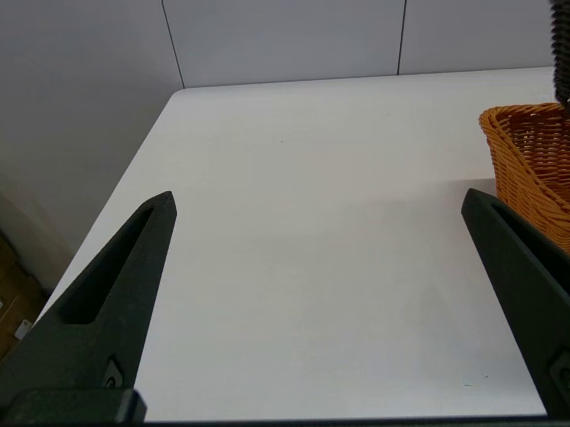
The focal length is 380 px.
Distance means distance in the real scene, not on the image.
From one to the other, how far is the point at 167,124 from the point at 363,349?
0.474 m

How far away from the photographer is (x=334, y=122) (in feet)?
1.940

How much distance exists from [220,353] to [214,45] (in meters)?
0.567

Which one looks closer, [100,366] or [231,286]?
[100,366]

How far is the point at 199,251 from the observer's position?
39.7cm

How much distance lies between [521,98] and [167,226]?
69.1cm

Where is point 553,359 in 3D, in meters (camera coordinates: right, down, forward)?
(0.056, 0.031, 0.078)

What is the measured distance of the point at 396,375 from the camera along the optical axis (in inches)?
11.07

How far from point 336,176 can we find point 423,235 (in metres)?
0.139

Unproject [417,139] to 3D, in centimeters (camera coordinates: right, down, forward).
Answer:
(18.8, -10.5, 54.1)

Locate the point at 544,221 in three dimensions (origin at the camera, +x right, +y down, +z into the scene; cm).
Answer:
(20.6, 0.6, 29.6)

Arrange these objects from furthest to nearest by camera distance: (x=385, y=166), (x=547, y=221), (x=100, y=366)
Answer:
1. (x=385, y=166)
2. (x=547, y=221)
3. (x=100, y=366)

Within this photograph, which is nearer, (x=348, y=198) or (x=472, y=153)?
(x=348, y=198)

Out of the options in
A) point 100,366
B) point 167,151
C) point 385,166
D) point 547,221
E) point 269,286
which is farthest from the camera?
point 167,151

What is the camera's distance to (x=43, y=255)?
3.451 feet

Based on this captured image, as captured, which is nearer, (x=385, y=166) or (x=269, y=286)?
(x=269, y=286)

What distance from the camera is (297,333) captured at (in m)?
0.315

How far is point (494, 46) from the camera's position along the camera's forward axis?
689mm

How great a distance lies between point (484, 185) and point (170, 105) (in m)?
0.517

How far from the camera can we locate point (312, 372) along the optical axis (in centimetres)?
28.8

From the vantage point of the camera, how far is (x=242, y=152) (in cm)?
53.9

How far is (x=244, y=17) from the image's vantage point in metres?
0.659

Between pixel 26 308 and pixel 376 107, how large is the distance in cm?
109.5
